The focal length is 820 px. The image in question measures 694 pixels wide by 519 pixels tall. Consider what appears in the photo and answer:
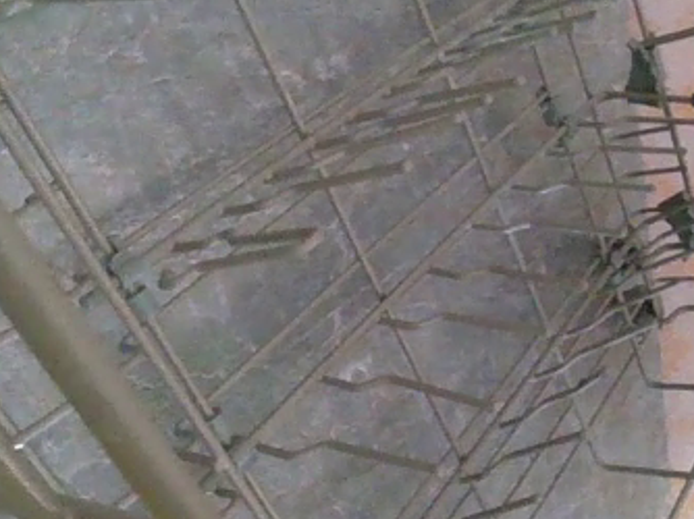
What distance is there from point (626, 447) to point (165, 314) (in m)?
0.416

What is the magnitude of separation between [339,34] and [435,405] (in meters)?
0.207

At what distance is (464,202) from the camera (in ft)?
1.626

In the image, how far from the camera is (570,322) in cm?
56.2

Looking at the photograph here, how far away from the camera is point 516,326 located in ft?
1.694

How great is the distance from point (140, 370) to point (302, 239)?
0.102 meters

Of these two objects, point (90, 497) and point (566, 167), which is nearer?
point (90, 497)

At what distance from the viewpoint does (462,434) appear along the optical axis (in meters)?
0.469

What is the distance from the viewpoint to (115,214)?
0.337 metres

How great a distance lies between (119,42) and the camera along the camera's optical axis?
1.137ft

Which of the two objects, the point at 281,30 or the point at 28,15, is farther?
the point at 281,30

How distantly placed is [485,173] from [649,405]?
10.85 inches

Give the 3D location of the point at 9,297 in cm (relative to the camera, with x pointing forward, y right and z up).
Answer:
(6.4, -2.5, -0.3)

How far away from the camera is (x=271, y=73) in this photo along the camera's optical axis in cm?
39.5

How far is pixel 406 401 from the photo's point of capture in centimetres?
44.6

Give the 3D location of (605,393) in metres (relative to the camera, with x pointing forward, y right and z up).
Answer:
(0.597, 0.195, -0.101)

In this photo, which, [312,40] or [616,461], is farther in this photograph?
[616,461]

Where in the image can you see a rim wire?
[71, 366]
